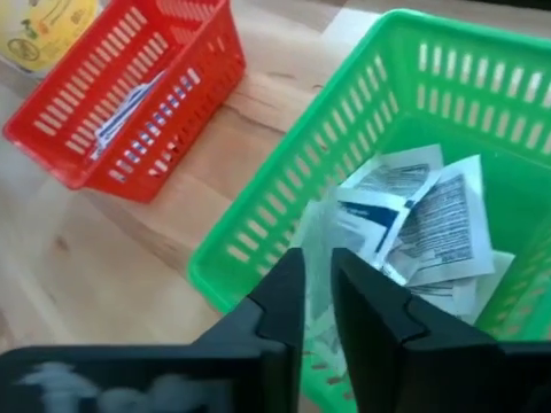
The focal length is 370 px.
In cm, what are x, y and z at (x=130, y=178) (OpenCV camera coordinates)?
(-8.9, -1.7, 23.3)

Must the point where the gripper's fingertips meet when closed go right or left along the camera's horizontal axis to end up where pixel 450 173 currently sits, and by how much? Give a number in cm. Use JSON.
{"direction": "right", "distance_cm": 5.8}

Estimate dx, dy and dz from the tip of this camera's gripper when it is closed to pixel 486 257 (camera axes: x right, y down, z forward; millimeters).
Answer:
(59, 0, 19)

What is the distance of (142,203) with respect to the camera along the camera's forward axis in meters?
0.259

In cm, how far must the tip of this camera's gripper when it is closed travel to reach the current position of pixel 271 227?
6.6

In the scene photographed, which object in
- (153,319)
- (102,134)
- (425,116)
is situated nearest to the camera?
(425,116)

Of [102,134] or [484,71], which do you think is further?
[102,134]

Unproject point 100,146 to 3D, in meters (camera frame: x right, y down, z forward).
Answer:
(-0.136, -0.047, 0.295)

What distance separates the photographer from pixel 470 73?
0.162 m

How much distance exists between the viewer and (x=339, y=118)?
0.174m

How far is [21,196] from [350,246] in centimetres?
30.0

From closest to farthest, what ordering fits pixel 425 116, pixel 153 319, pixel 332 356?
pixel 332 356
pixel 425 116
pixel 153 319

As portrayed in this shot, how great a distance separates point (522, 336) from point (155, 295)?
0.616ft

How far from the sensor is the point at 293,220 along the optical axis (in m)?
0.180

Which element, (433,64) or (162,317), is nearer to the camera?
(433,64)

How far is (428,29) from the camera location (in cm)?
16.0

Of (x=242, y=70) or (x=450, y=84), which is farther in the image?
(x=242, y=70)

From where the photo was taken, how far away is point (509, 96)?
15.6 centimetres

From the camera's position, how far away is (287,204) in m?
0.173

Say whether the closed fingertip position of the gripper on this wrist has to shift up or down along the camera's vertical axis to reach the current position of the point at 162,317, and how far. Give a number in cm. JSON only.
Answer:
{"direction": "down", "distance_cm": 4.5}

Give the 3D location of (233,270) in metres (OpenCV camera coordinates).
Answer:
(-0.018, 0.028, 0.166)

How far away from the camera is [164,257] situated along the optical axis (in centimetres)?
23.4

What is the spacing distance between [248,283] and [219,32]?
0.518 feet

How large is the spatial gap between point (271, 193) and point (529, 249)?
0.113 metres

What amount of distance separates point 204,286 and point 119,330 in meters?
0.110

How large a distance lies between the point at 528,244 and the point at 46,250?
0.997 ft

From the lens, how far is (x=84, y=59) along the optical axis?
0.279 meters
